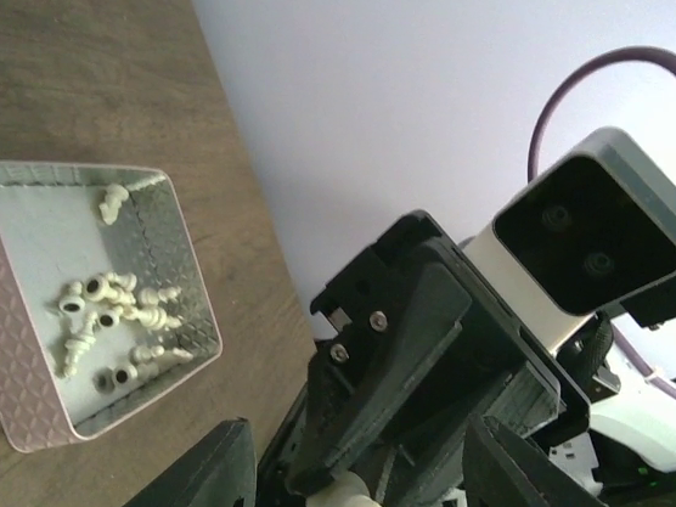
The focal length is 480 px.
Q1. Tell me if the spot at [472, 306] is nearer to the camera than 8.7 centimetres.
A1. No

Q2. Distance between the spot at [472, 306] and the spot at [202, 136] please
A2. 51.5 centimetres

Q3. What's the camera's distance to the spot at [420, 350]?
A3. 13.4 centimetres

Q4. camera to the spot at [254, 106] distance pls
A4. 73.8 centimetres

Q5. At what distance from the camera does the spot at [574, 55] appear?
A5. 62.4 centimetres

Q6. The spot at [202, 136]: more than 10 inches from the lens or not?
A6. Yes

